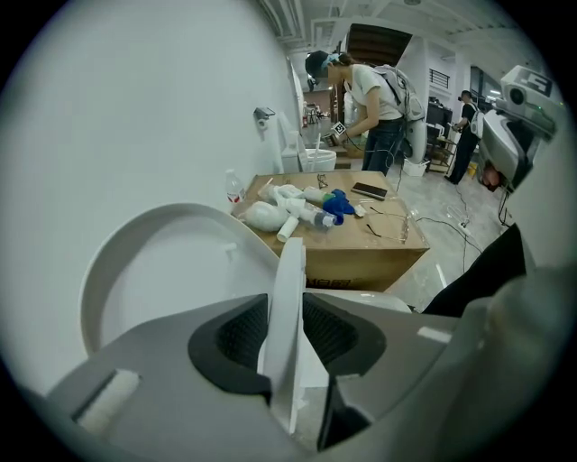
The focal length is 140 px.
Q: Of the spot at (238, 160) and the spot at (382, 278), is the latter farther from the camera? Answer in JSON.
A: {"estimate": false}
Q: Looking at this photo, is the spot at (377, 207) or the spot at (408, 242) farther from where the picture was taken? Answer in JSON.
A: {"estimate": "spot at (377, 207)"}
Q: In this picture, how far from the camera is the spot at (229, 198)? (Unit: cm) Answer in JSON.
A: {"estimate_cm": 48.5}
Q: I want to know how far the spot at (235, 193) is from the camera. (Unit: cm) Answer in JSON.
A: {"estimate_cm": 47.0}
Q: Report the depth value at the spot at (239, 138). (Unit: cm) Answer in JSON.
A: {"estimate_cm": 66.4}
Q: Say how far the spot at (408, 242) is from the spot at (377, 207). (Unit: cm) Answer in JSON.
A: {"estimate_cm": 20.0}
